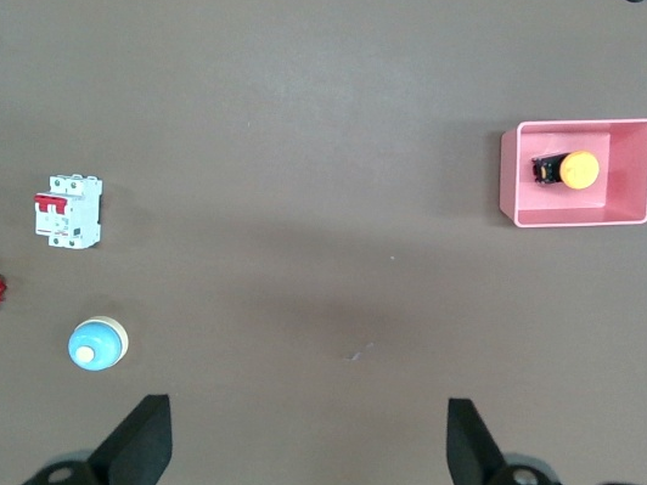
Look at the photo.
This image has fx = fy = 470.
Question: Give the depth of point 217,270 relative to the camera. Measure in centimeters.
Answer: The depth is 58.0 centimeters.

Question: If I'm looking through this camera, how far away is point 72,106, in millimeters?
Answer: 547 millimeters.

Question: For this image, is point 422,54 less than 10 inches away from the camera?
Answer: No

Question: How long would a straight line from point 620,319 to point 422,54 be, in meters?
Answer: Roughly 0.411 meters in a straight line.

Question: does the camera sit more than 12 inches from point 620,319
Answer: Yes

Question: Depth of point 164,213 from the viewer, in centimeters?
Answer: Somewhere near 56.8 centimeters.

